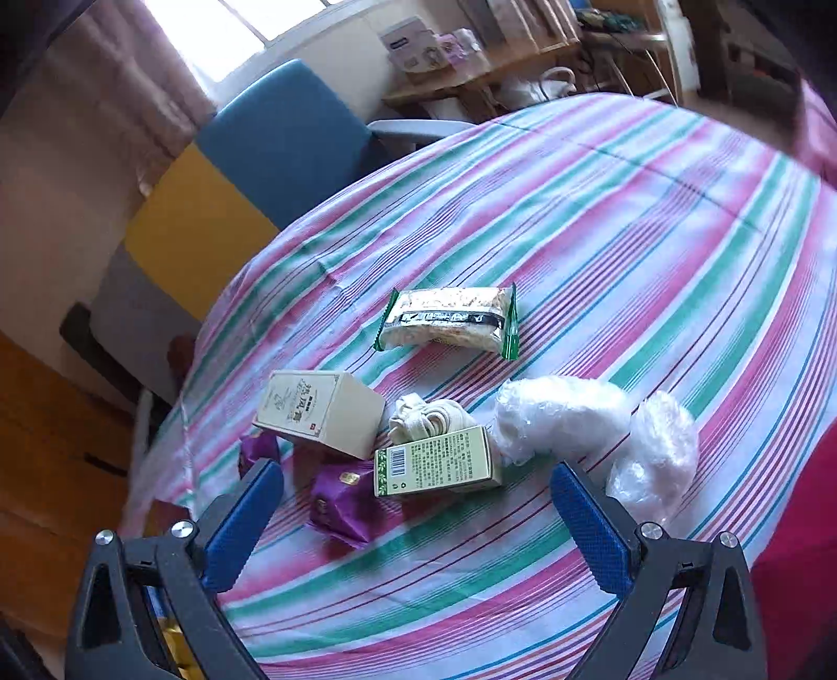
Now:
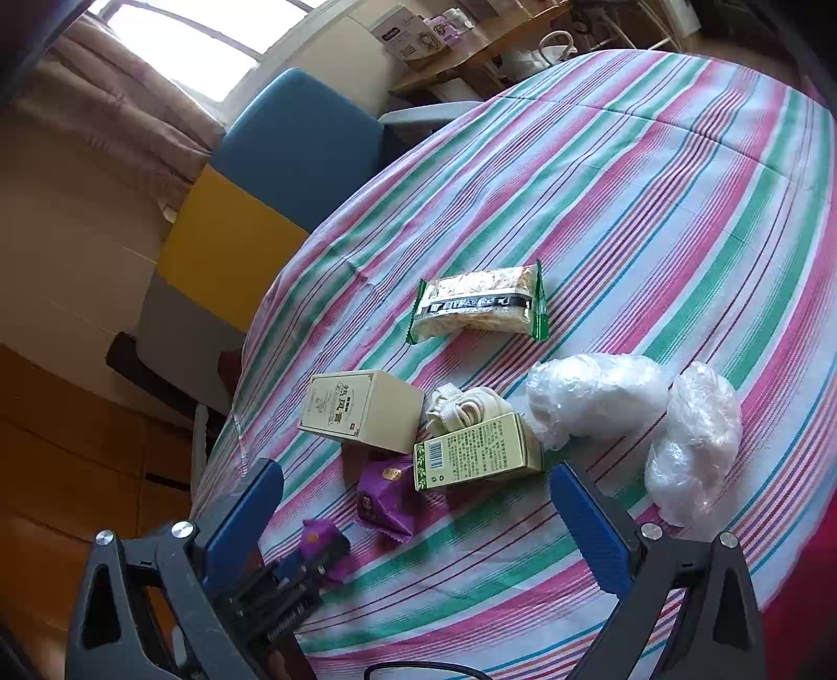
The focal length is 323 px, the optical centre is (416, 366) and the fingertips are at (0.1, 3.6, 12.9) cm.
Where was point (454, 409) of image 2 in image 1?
[420, 418]
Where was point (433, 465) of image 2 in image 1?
[395, 472]
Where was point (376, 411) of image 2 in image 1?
[338, 413]
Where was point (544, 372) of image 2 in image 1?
[515, 389]
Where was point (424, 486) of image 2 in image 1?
[384, 492]
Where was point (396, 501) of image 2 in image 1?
[352, 506]
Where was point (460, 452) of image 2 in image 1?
[424, 461]
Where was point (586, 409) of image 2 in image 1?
[555, 426]
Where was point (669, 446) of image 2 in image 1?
[632, 465]
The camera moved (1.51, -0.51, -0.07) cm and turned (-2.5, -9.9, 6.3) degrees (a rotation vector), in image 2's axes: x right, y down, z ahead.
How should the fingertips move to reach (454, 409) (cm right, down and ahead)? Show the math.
In image 1: (420, 418)
Lens distortion: small
Corrected for the turn = (420, 418) rotated by (2.5, 9.9, -6.3) degrees = (481, 401)
Shift in x = 481 - 454 = 27 px
Pixels from centre = 481 - 416 = 65 px
Depth = (focal length * move right - pixels from centre * move ahead) / shift = (323 * 1.51 - 65 * (-0.07)) / 27 = (487.73 - (-4.55)) / 27 = 492.28 / 27 = 18.2 cm
Right of the camera = (x - centre x) * depth / focal length = (454 - 416) * 18.2 / 323 = 2.1 cm
Down from the camera = (y - centre y) * depth / focal length = (409 - 366) * 18.2 / 323 = 2.4 cm
Offset = (right, down, depth) - fingertips = (2.1, 2.4, 18.2) - (0.1, 3.6, 12.9) = (2.0, -1.2, 5.3) cm
Is that point where the fingertips would close? no
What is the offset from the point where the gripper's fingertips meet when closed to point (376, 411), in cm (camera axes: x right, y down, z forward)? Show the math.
In image 1: (338, 413)
Lens distortion: small
Corrected for the turn = (338, 413) rotated by (2.5, 9.9, -6.3) degrees = (400, 403)
Shift in x = 400 - 376 = 24 px
Pixels from centre = 400 - 416 = -16 px
Depth = (focal length * move right - pixels from centre * move ahead) / shift = (323 * 1.51 - (-16) * (-0.07)) / 24 = (487.73 - 1.12) / 24 = 486.61 / 24 = 20.3 cm
Right of the camera = (x - centre x) * depth / focal length = (376 - 416) * 20.3 / 323 = -2.5 cm
Down from the camera = (y - centre y) * depth / focal length = (411 - 366) * 20.3 / 323 = 2.8 cm
Offset = (right, down, depth) - fingertips = (-2.5, 2.8, 20.3) - (0.1, 3.6, 12.9) = (-2.6, -0.8, 7.4) cm
Is that point where the fingertips would close? no
